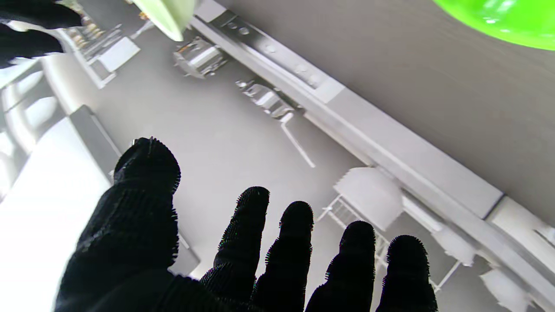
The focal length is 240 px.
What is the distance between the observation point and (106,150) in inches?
20.05

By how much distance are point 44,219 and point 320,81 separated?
660 mm

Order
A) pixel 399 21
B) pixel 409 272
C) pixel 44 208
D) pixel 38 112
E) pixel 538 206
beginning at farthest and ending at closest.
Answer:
1. pixel 38 112
2. pixel 44 208
3. pixel 538 206
4. pixel 399 21
5. pixel 409 272

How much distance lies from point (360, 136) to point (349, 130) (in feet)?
0.08

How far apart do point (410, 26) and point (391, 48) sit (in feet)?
0.15

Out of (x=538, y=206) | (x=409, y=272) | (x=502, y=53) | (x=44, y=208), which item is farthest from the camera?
(x=44, y=208)

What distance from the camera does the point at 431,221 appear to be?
0.37 metres

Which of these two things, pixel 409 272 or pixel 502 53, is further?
pixel 502 53

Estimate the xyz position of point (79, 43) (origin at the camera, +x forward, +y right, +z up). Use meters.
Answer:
(0.707, -0.578, 0.369)

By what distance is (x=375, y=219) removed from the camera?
38.1 centimetres

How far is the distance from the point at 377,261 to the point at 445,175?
18.2 cm

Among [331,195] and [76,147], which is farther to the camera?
[76,147]

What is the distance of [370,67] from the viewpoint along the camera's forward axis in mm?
366

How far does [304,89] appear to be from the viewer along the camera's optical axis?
0.49 metres

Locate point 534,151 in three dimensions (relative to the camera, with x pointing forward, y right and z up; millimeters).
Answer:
(259, 294, 17)

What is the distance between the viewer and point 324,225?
39.6cm

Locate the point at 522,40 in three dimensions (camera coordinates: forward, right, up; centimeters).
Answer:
(13.4, 14.6, 7.3)

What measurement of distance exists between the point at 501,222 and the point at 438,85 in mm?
243

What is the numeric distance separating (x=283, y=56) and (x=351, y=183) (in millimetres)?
320

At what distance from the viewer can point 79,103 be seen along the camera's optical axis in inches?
23.19

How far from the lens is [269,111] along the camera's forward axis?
49.0cm

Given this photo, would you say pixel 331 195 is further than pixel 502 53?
Yes

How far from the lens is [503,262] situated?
0.34m
